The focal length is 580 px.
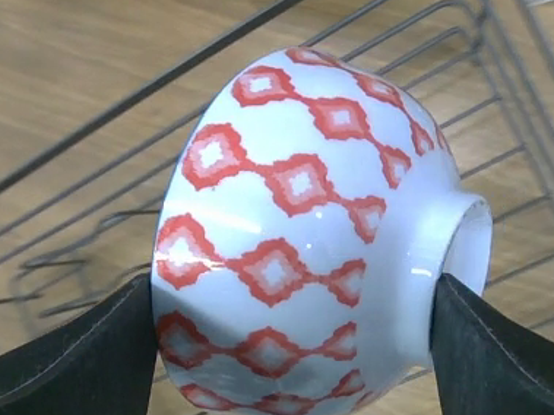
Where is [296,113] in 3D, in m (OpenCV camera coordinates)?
(0.005, -0.023, 0.138)

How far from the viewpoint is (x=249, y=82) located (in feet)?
0.479

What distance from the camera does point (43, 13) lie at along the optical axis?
1.501 ft

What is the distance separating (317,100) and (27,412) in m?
0.092

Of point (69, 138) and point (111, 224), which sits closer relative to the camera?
point (69, 138)

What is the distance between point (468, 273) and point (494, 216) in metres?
0.179

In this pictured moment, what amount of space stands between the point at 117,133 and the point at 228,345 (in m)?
0.327

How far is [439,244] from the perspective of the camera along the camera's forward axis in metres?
0.136

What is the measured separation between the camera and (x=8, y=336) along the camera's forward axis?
46.7 centimetres

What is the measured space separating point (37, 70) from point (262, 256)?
39.6 cm

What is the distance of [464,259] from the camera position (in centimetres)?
16.0

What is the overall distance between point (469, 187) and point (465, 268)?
7.25 inches

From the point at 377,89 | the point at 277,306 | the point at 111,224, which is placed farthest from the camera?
the point at 111,224

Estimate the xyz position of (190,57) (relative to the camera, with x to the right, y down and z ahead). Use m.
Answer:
(-0.041, -0.071, 0.277)

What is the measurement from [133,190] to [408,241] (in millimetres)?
317

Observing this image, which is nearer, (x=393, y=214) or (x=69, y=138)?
(x=393, y=214)

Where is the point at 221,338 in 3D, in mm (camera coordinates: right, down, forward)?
(-12, 30, 131)

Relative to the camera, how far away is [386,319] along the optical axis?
0.448 feet

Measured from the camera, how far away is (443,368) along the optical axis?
0.428ft

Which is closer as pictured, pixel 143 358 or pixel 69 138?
pixel 143 358

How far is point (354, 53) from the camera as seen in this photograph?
0.357 meters

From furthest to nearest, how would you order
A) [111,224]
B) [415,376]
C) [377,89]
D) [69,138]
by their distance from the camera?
[111,224], [415,376], [69,138], [377,89]

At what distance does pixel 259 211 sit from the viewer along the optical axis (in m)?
0.129
